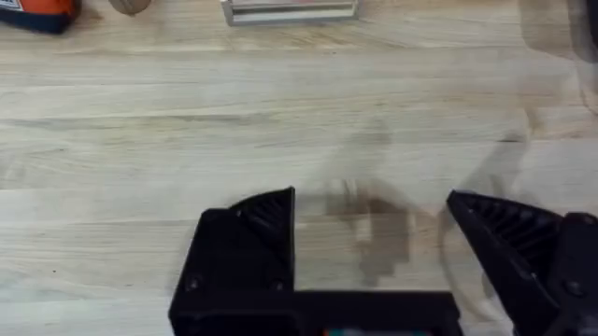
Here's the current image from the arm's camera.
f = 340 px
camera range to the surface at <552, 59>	47.9 centimeters.
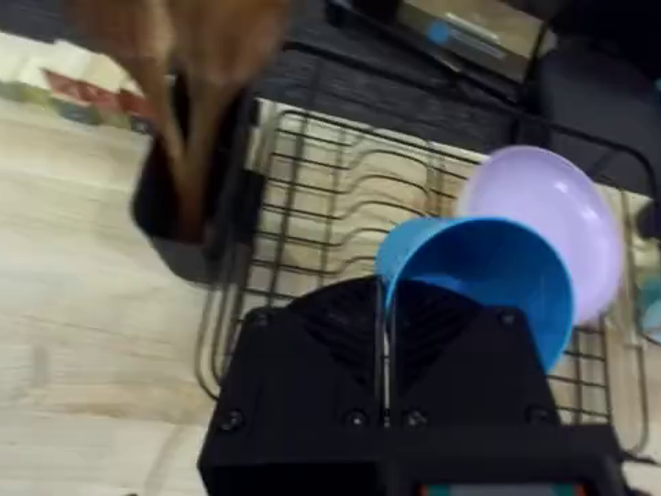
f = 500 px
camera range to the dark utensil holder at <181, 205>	35.8 centimeters.
